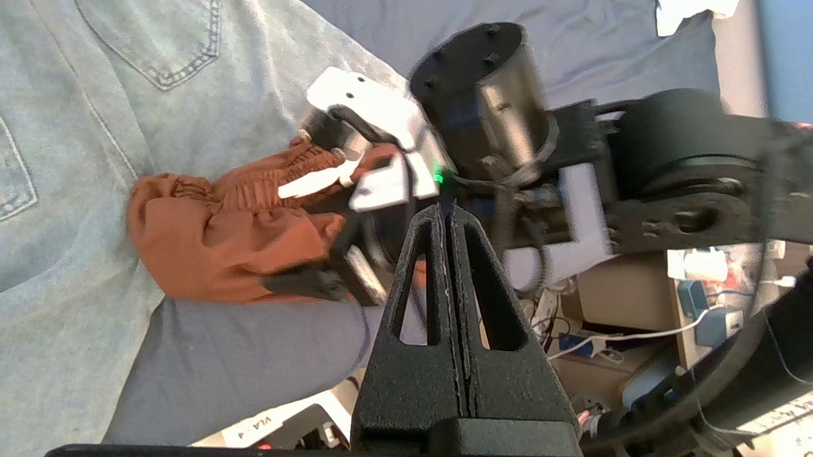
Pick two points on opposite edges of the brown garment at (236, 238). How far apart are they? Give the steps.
True size ≈ 12.3 cm
Opposite edges: (233, 170), (239, 301)
Apparent size = √((239 − 233)² + (301 − 170)²) = 131 px
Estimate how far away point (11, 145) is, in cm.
31.6
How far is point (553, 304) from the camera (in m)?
1.61
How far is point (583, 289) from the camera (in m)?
1.54
